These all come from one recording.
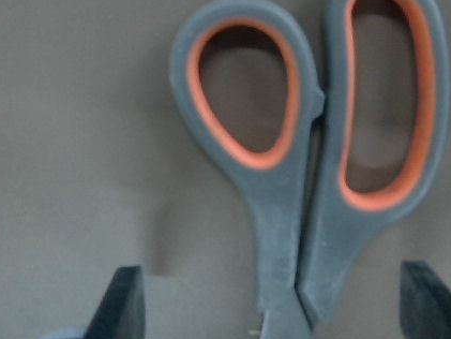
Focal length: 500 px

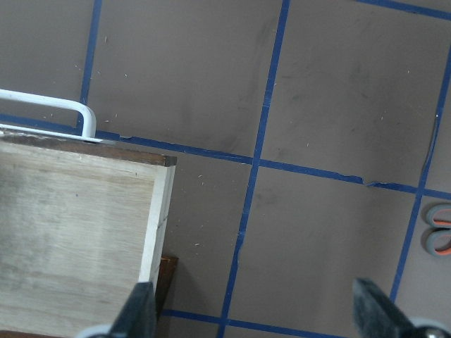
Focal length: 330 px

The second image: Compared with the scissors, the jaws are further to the left in the image.
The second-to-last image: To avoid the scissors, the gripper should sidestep left.
